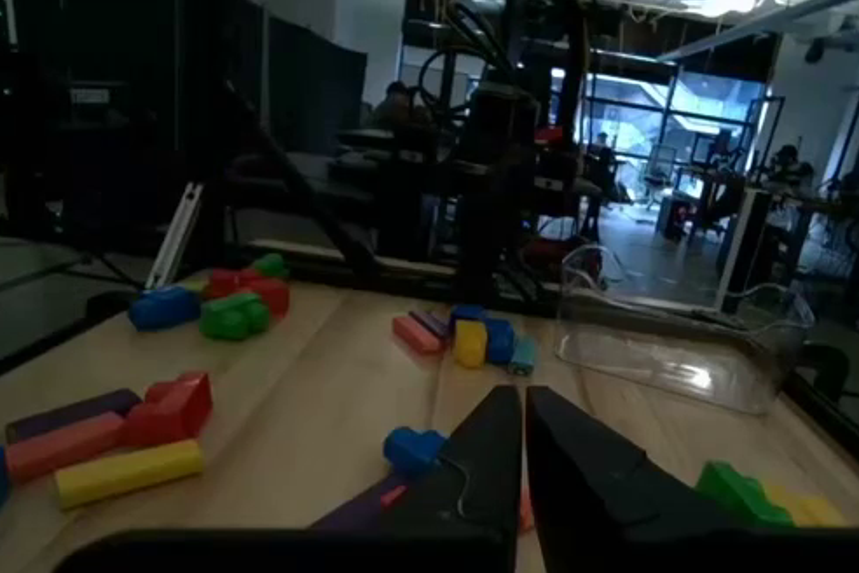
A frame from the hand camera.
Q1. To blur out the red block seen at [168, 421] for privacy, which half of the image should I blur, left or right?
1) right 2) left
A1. 2

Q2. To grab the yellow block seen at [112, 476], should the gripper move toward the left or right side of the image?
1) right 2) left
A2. 2

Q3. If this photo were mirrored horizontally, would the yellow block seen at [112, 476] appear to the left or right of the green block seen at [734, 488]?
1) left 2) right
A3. 2

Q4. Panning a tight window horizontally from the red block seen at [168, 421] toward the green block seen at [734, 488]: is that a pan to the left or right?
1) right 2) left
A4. 1

